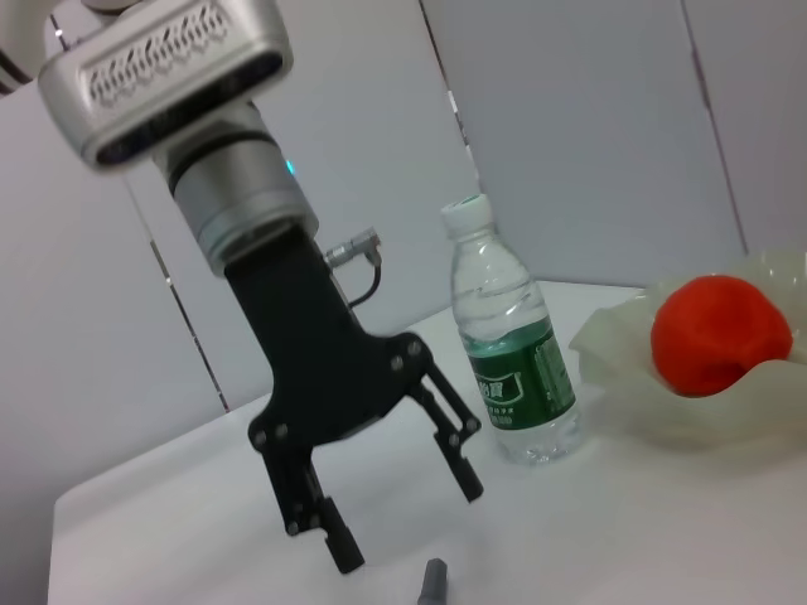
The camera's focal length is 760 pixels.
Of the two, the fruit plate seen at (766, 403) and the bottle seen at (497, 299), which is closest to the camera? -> fruit plate
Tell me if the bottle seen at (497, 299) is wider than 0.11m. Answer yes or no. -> no
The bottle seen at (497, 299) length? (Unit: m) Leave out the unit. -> 0.177
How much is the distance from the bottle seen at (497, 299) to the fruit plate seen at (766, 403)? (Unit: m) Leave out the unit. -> 0.161
